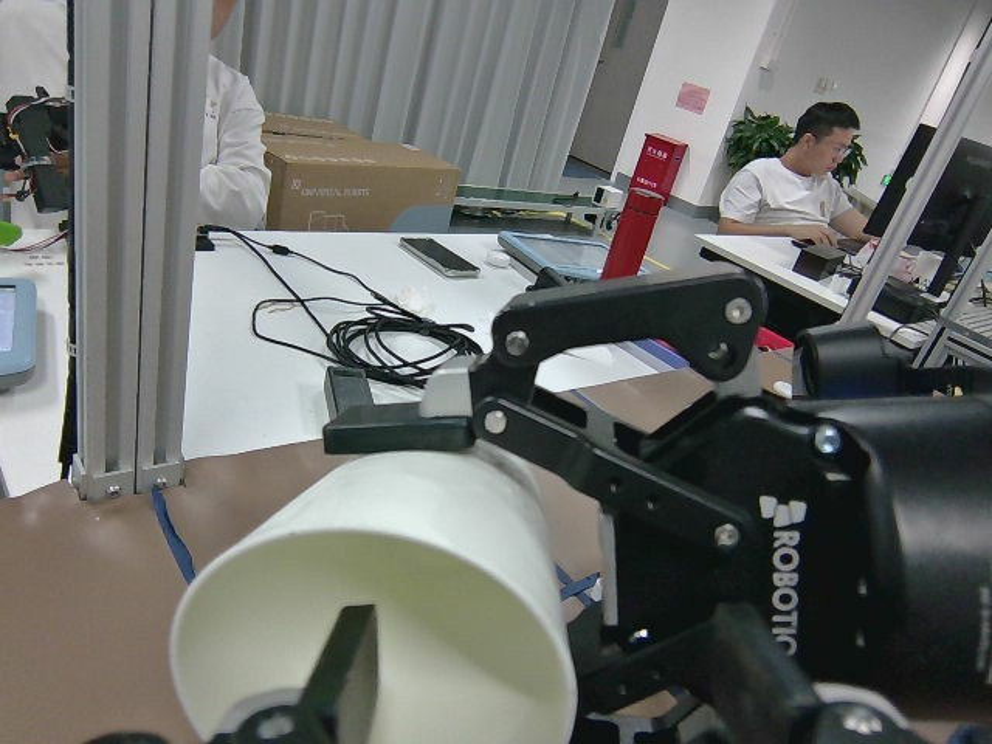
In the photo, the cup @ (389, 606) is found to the left of the gripper.
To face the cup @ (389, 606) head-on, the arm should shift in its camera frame up.
